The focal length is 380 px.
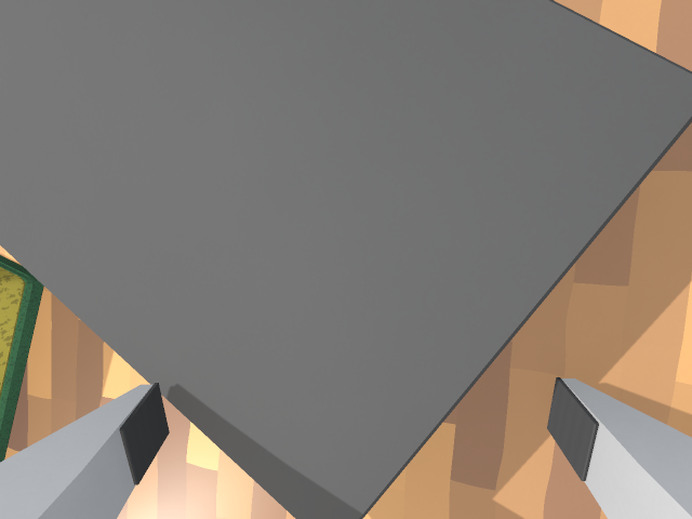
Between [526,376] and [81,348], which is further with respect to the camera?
[81,348]

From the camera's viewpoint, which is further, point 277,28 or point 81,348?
point 81,348

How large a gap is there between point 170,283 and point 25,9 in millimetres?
81

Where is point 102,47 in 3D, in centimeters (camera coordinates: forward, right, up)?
(9.2, -5.9, 5.1)

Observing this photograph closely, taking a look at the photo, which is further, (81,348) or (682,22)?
(81,348)

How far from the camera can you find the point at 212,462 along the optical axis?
126 millimetres

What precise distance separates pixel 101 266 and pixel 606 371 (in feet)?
0.420

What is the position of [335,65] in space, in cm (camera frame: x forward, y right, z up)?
(7.7, -0.2, 3.9)

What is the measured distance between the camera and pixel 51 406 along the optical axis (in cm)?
14.3

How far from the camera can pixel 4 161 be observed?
102 mm

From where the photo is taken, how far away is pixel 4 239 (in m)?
0.104

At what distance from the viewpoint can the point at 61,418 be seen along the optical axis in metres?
0.142

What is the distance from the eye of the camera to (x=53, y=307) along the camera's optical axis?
140mm

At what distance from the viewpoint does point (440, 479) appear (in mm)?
106

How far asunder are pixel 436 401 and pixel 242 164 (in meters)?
0.064

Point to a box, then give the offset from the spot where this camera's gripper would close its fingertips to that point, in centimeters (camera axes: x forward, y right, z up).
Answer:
(318, 203), offset (-1.1, -0.8, 4.6)

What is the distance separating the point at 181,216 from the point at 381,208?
0.047 meters

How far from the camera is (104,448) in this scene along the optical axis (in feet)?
0.232
